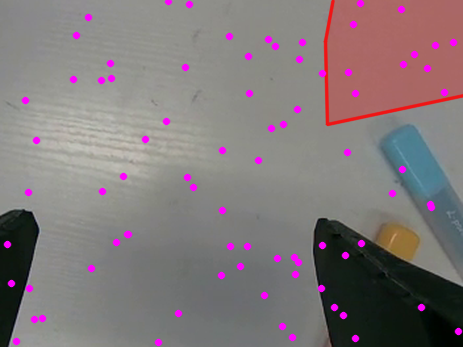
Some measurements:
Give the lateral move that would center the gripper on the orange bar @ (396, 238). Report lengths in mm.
Something like 133 mm to the right.
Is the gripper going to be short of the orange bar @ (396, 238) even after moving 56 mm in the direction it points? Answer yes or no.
Yes.
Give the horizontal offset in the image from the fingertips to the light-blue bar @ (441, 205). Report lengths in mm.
Maybe 161 mm to the right.
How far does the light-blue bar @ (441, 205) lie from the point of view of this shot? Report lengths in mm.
I'd say 322 mm.
